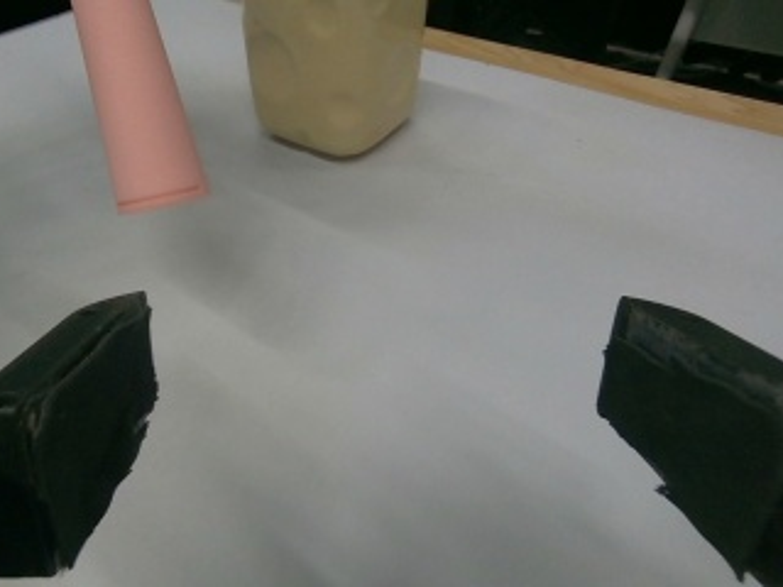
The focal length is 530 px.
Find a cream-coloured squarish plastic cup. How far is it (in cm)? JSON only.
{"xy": [331, 47], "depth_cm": 26.1}
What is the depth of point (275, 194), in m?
0.292
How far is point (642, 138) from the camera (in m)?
0.322
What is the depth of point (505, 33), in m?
1.794
